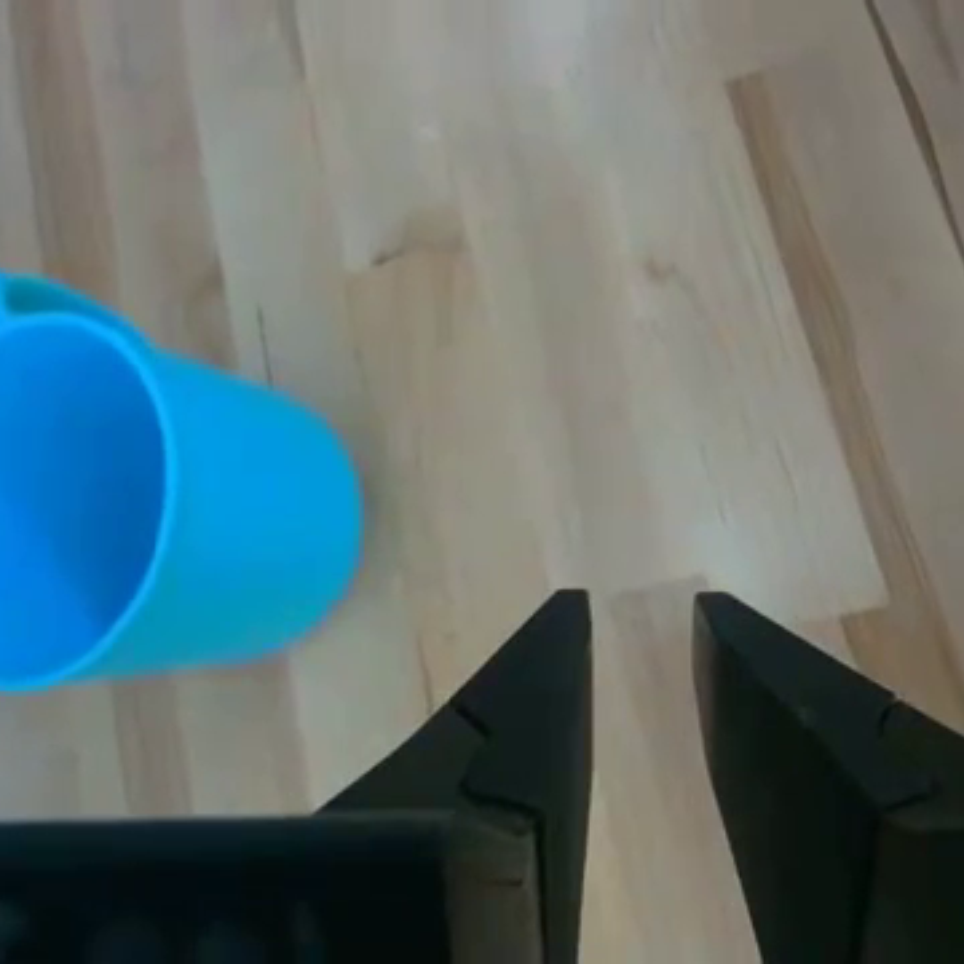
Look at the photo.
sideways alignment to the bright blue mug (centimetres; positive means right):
-15.1
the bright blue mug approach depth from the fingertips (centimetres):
13.8
